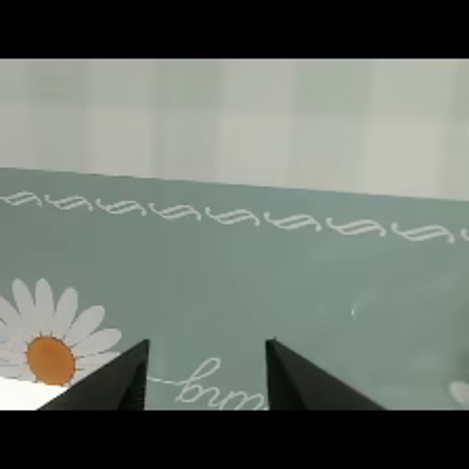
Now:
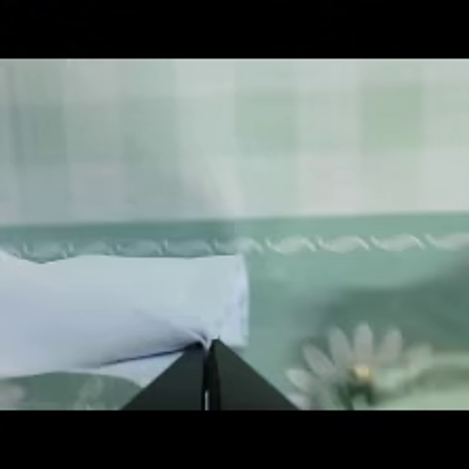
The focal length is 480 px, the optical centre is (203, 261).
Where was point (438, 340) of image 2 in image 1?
out of view
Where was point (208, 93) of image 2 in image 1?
out of view
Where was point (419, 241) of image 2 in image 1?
out of view
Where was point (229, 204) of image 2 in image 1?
[426, 175]
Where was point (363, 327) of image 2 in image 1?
out of view
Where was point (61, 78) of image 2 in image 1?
out of view
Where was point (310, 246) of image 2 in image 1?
out of view
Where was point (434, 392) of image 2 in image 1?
out of view
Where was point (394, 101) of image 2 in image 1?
out of view
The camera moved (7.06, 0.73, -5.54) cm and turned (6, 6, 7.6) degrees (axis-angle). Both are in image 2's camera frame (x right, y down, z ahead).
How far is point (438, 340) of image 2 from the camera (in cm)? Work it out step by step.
In image 1: out of view, so can't triangulate
Estimated depth ~ 32.5 cm
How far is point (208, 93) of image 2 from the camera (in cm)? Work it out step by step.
In image 1: out of view, so can't triangulate
Estimated depth ~ 32.6 cm
